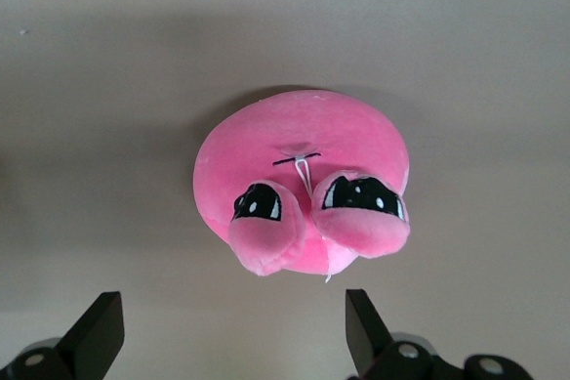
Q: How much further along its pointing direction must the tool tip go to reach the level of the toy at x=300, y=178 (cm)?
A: 9.8
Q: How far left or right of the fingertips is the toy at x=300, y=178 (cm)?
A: 3.9 right
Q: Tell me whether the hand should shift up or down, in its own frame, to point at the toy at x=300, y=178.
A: up
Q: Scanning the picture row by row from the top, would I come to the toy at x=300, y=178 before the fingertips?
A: yes
